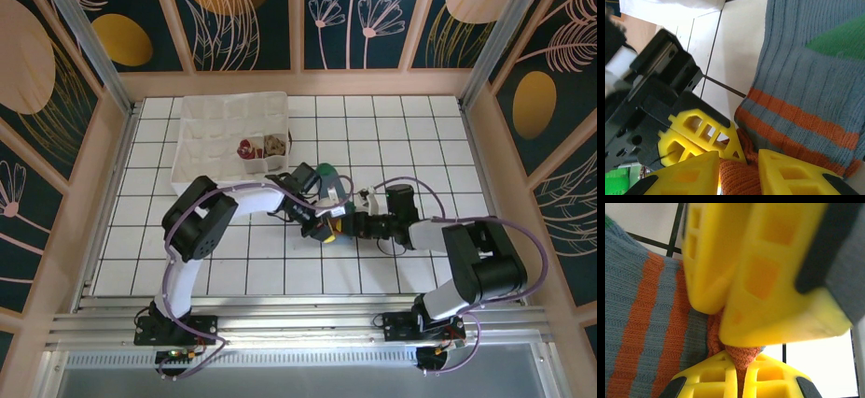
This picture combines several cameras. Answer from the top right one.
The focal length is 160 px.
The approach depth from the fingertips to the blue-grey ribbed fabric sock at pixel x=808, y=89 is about 0.9 in.
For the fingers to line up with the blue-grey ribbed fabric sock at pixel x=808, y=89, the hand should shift 1.7 in to the right.
